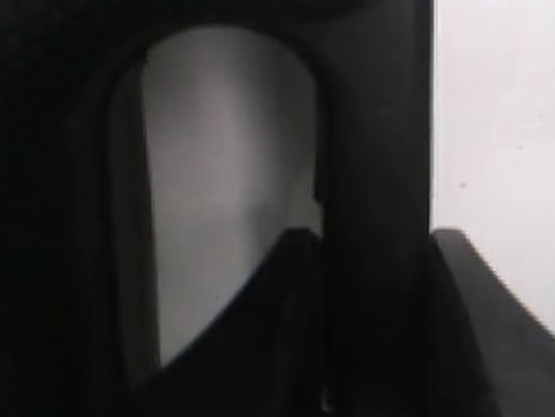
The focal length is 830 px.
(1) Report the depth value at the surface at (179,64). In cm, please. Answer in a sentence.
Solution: It's 14.0 cm away.
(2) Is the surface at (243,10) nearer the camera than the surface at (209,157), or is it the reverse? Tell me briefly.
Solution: The surface at (243,10), by the look of it.
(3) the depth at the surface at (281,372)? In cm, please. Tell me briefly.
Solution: 8.2 cm from the camera.
